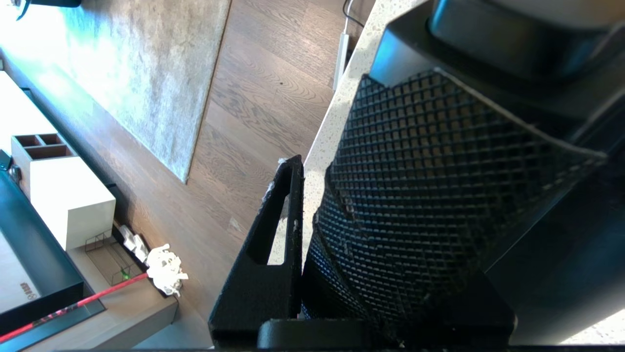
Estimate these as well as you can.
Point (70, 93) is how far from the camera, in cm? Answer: 276 centimetres
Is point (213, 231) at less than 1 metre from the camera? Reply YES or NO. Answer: NO
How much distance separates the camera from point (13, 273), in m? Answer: 2.17 metres
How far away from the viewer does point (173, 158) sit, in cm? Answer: 209 centimetres
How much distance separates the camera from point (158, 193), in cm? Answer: 228 centimetres
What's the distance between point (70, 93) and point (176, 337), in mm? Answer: 2312 millimetres
